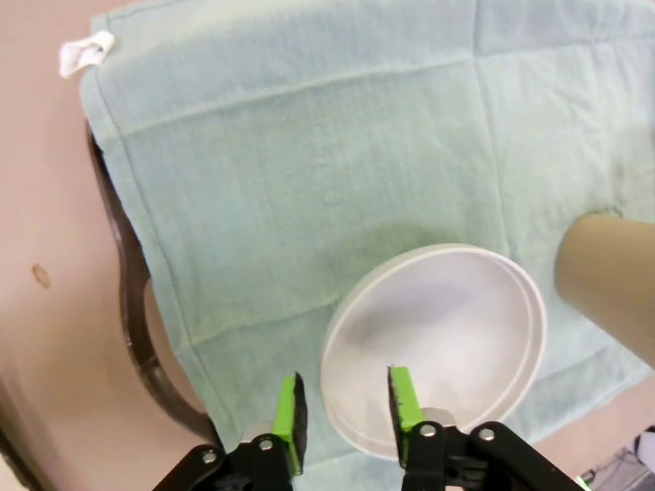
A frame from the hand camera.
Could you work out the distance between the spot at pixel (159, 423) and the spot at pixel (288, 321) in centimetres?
Approximately 11.1 centimeters.

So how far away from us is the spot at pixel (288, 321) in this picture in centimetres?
Approximately 19.5 centimeters.

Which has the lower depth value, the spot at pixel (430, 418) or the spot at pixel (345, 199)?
The spot at pixel (430, 418).

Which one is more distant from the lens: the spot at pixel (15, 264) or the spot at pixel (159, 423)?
The spot at pixel (159, 423).

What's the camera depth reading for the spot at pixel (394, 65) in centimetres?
Approximately 18.2 centimeters.

